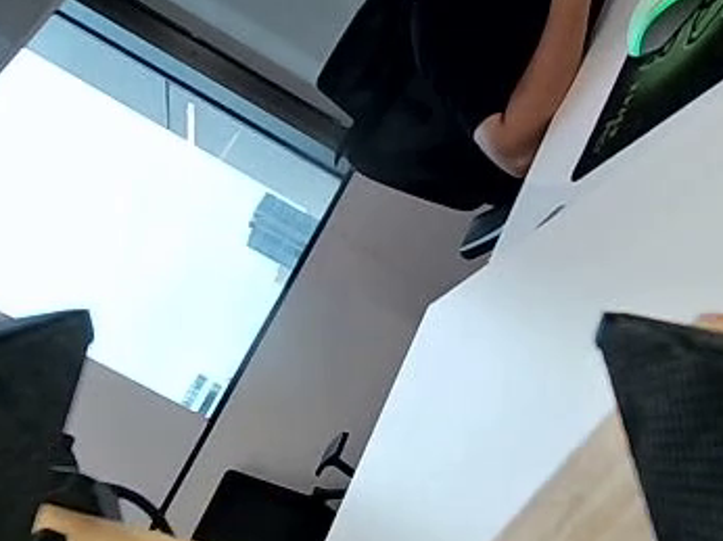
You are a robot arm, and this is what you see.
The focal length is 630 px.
depth of the spot at (686, 230)
Tell me briefly.
About 41.7 cm from the camera.

depth of the spot at (38, 331)
Tell me briefly.
About 7.7 cm from the camera.

depth of the spot at (715, 475)
Tell me briefly.
About 7.0 cm from the camera.

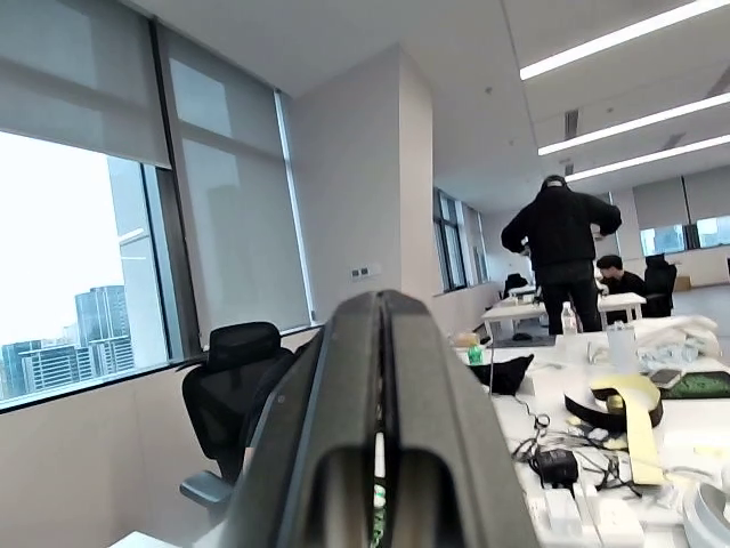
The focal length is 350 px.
depth of the spot at (646, 353)
Tell me briefly.
About 124.3 cm from the camera.

depth of the spot at (89, 115)
Tell me briefly.
About 175.5 cm from the camera.

depth of the spot at (623, 359)
Tell me briefly.
About 119.9 cm from the camera.

